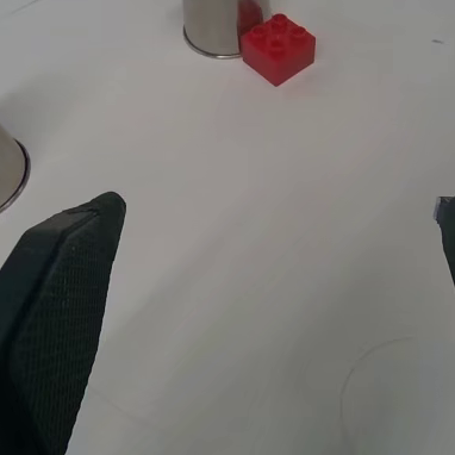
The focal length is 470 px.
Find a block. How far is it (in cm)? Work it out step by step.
Position in the image: (279, 49)
Edge pixels: (251, 66), (305, 30)
Size in pixels = sqrt((305 - 251)**2 + (66 - 30)**2) = 65 px
Physical size ~ 3.8 cm
Distance from the camera = focal length * physical size / size in pixels = 470 * 3.8 / 65 = 27.5 cm
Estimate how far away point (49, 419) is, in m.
0.07
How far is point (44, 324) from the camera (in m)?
0.06
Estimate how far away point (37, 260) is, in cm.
6.8
